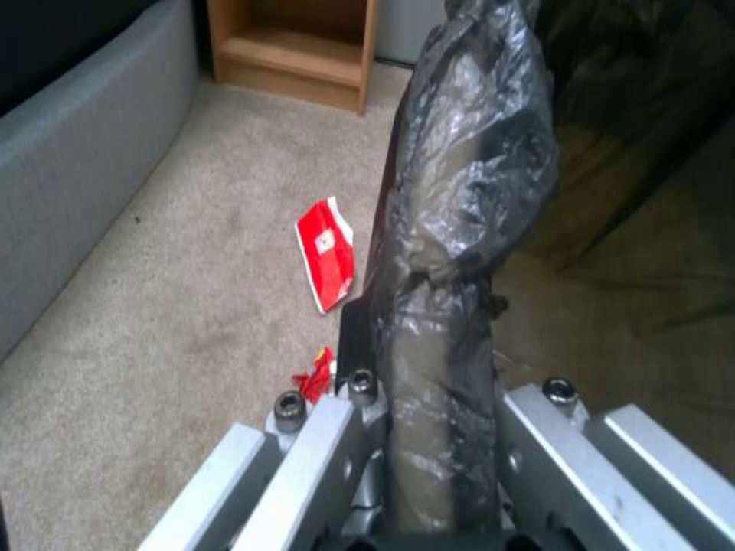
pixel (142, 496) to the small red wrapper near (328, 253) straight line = 346 millimetres.
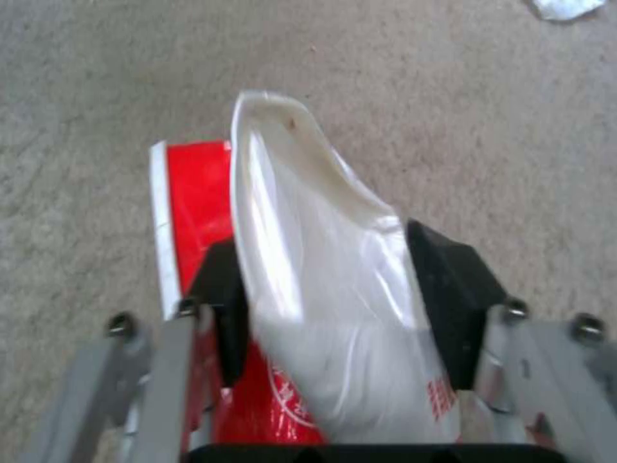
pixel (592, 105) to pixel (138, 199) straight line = 271 millimetres.
